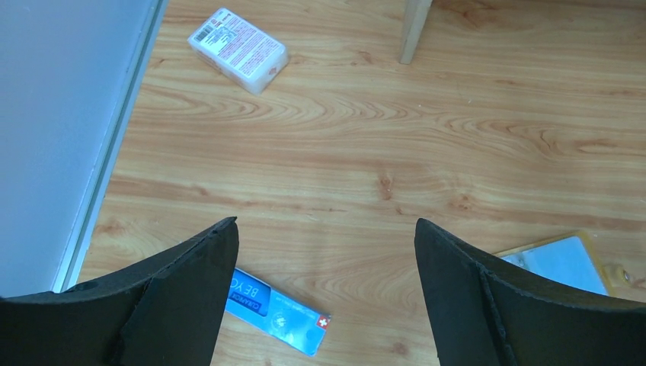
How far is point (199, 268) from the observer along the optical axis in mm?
102

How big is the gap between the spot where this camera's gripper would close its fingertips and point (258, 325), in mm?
200

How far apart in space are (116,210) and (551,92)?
21.51 inches

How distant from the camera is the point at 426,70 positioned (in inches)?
16.80

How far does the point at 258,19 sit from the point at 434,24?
0.24 m

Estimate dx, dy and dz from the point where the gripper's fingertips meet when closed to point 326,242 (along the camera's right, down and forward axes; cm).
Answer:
(-0.1, 4.4, 20.9)

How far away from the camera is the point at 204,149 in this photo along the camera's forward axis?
39.4 centimetres

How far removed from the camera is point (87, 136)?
42.1 centimetres

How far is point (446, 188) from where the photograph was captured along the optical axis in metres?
0.38

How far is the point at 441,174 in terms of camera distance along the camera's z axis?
382 millimetres

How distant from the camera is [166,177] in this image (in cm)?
38.3

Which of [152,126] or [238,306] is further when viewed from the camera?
[152,126]

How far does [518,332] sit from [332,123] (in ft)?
1.16

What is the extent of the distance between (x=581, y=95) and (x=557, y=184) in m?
0.13

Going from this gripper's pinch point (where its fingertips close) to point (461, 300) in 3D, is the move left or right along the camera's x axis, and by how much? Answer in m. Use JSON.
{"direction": "right", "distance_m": 0.041}

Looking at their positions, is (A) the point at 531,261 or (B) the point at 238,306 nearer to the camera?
(B) the point at 238,306

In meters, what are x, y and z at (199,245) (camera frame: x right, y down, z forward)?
(-0.041, 0.019, 0.104)

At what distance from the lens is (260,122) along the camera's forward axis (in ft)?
1.33

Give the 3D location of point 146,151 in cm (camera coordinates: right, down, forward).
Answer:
(-21.9, -4.2, 39.3)

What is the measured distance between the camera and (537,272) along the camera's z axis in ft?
1.11

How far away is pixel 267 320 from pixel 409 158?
9.25 inches

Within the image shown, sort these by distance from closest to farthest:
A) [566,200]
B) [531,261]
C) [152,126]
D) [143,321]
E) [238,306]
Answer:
1. [143,321]
2. [238,306]
3. [531,261]
4. [566,200]
5. [152,126]

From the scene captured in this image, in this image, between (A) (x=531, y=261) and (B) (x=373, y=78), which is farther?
(B) (x=373, y=78)

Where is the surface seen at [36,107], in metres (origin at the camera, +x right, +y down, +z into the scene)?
(-0.313, -0.085, 0.348)

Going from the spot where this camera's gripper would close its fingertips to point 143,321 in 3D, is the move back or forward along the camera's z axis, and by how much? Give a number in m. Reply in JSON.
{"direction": "back", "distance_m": 0.077}

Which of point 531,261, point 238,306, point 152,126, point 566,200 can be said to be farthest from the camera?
point 152,126

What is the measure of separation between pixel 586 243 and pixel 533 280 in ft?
1.19
